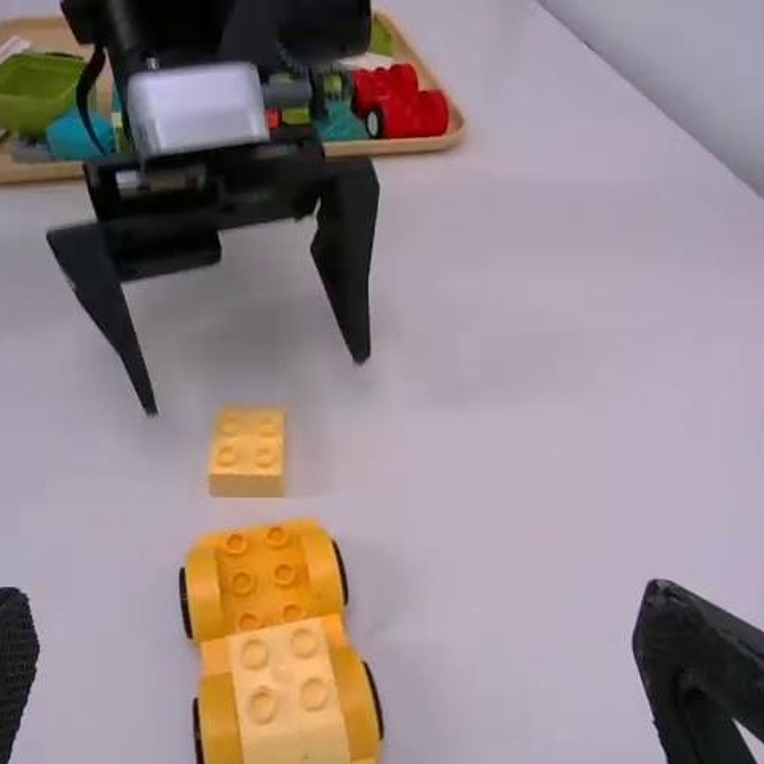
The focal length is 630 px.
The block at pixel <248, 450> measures 3cm across.
